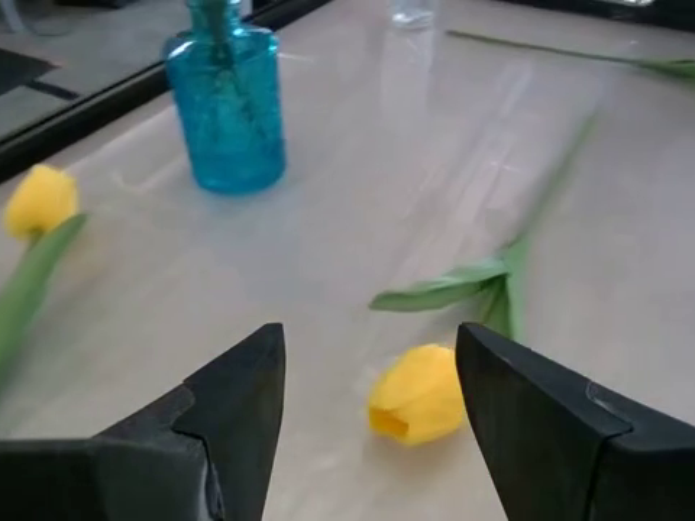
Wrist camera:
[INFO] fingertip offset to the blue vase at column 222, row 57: Left: 6.6 centimeters / up: 7.4 centimeters / forward: 17.0 centimeters.
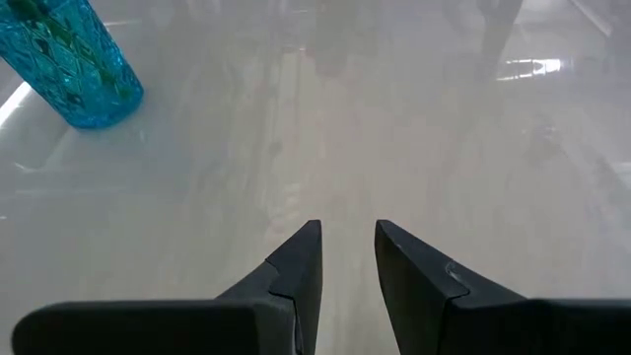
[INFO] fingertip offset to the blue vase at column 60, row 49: Left: 17.6 centimeters / up: 6.5 centimeters / forward: 12.1 centimeters.
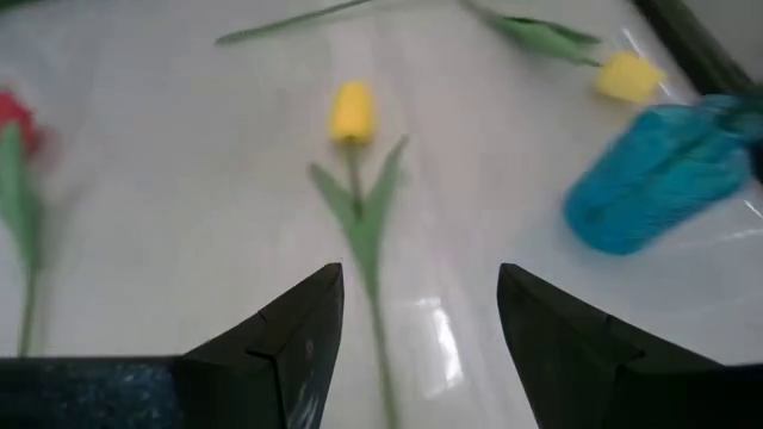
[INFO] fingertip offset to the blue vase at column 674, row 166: Right: 13.7 centimeters / up: 1.1 centimeters / forward: 9.6 centimeters.
